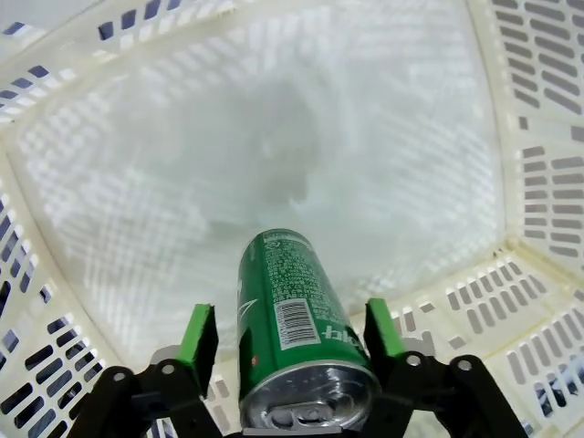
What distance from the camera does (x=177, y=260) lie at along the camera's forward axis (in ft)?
0.713

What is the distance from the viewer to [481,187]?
0.233 m

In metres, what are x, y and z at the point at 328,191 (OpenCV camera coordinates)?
(0.024, -0.022, 0.216)

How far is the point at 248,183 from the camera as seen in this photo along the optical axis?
0.679ft

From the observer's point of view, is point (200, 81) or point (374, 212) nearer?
point (200, 81)

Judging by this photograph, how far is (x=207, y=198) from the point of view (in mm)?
206

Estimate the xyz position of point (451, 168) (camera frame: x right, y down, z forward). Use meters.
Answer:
(0.118, -0.041, 0.223)

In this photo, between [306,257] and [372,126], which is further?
[372,126]

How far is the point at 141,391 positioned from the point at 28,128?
19.0cm

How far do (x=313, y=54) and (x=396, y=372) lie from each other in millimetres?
176

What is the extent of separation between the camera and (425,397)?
0.281 ft

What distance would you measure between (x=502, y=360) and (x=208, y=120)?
0.236 m

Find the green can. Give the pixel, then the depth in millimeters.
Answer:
(292, 311), 124 millimeters

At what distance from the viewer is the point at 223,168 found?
20.1cm

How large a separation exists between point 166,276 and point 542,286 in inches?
11.11

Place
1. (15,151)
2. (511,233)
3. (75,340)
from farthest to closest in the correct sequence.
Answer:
(511,233)
(75,340)
(15,151)

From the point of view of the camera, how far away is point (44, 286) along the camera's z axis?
18.1 cm

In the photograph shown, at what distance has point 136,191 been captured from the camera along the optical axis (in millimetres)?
196
